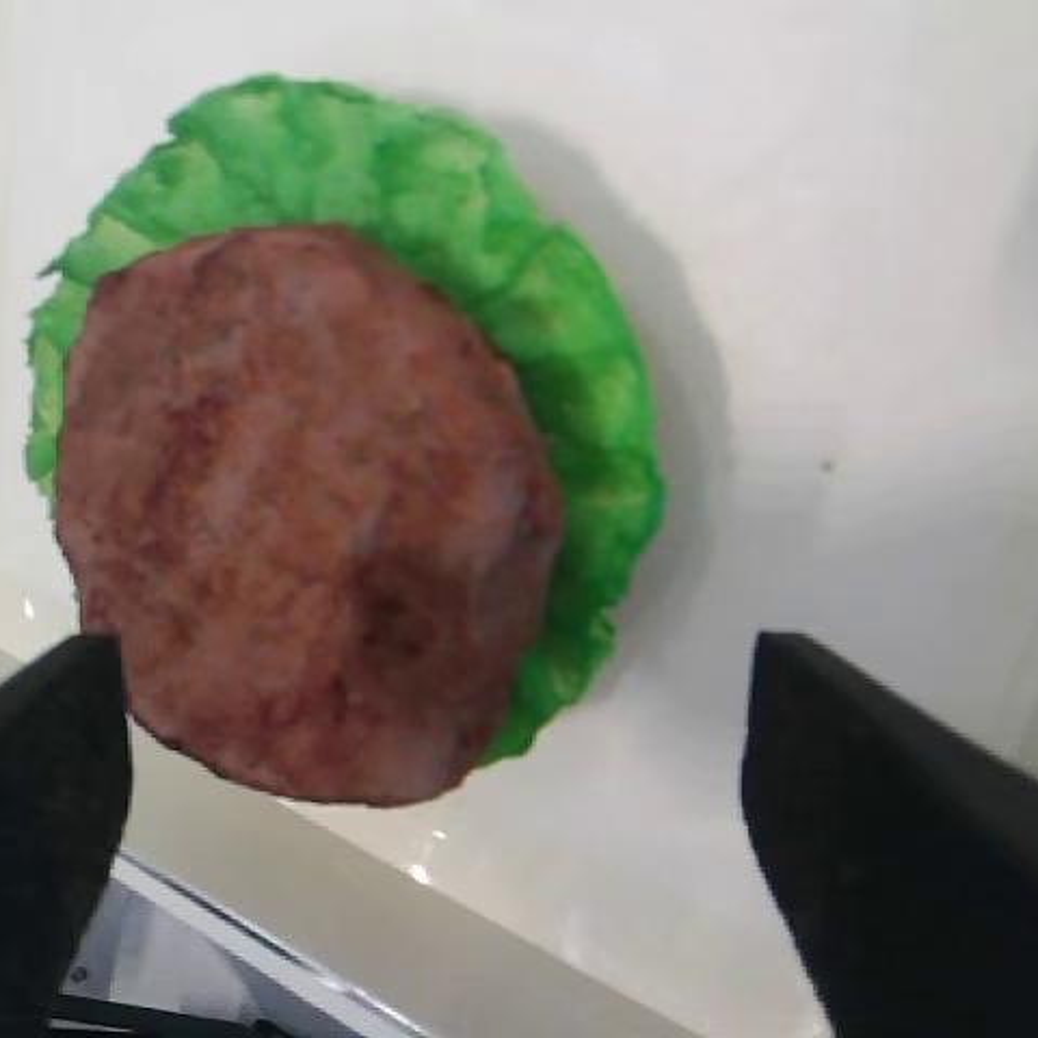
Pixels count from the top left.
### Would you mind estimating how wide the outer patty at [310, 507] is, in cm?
7.9

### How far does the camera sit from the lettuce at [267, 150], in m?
0.174

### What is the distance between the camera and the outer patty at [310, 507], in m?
0.146

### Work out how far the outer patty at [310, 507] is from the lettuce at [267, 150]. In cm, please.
6.5

